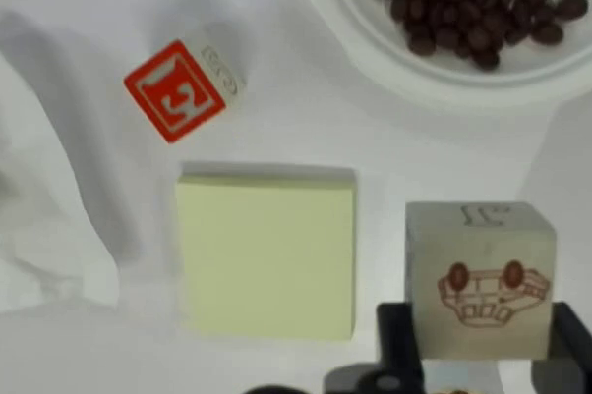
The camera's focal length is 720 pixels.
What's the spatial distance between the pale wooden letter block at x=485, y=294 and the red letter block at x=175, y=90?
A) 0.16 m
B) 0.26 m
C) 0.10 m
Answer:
A) 0.16 m
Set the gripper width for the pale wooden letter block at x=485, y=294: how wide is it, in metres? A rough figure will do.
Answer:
0.03 m
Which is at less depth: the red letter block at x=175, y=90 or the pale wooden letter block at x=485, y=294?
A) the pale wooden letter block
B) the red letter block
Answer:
A) the pale wooden letter block
